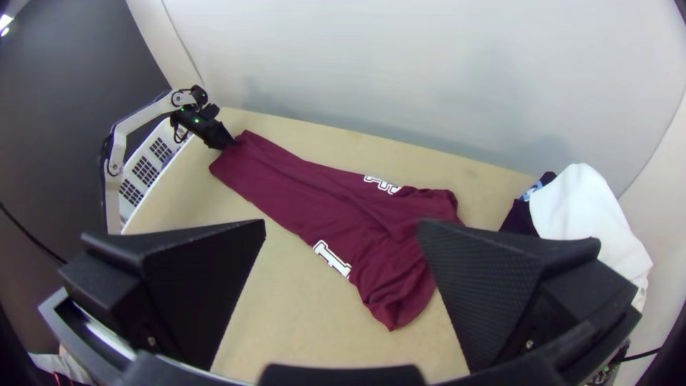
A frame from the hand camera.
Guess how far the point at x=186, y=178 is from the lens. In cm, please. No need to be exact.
67

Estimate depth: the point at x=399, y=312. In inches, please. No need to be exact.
14

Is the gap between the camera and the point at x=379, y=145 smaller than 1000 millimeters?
yes

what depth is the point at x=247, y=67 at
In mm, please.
843

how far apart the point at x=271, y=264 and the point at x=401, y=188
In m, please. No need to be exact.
0.30

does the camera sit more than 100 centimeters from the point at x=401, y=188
no

